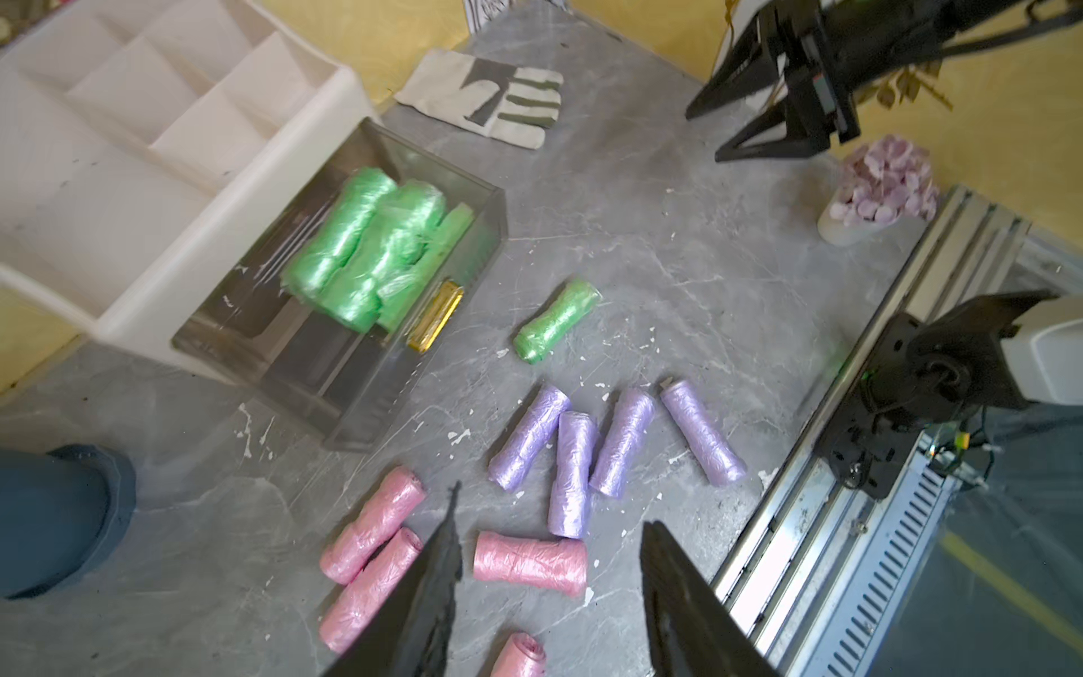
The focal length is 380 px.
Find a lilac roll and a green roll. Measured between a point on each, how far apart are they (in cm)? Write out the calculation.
Lilac roll: pixel (723, 466), depth ≈ 36.1 cm
Green roll: pixel (536, 339), depth ≈ 41.0 cm
Difference in the image plane ≈ 21.2 cm
Depth difference = 41.0 - 36.1 = 4.9 cm
Distance = sqrt(difference in the image plane^2 + depth difference^2) = sqrt(21.2^2 + 4.9^2) = 21.8 cm
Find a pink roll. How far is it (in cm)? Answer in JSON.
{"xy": [400, 495], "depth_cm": 36.2}
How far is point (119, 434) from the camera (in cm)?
42.7
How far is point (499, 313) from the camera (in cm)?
45.8
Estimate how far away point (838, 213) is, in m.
0.416
